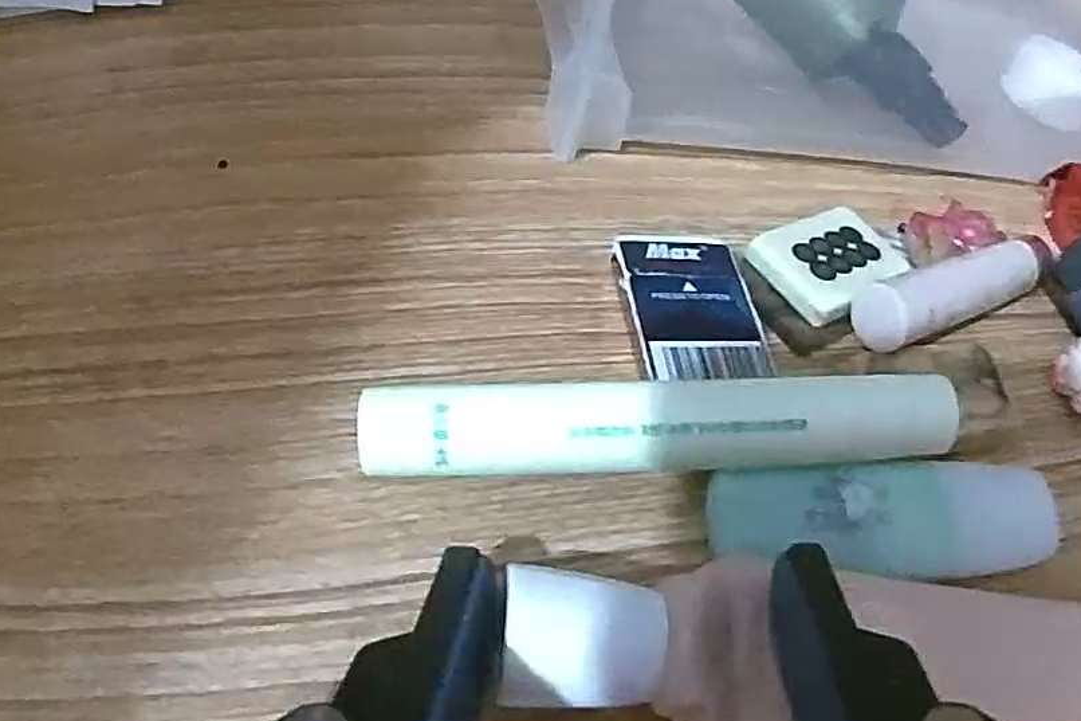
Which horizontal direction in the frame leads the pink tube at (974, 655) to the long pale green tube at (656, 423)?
left
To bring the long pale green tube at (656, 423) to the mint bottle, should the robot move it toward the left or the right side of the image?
right
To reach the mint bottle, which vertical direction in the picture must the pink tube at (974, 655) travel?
up
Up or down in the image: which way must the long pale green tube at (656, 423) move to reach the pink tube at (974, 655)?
down
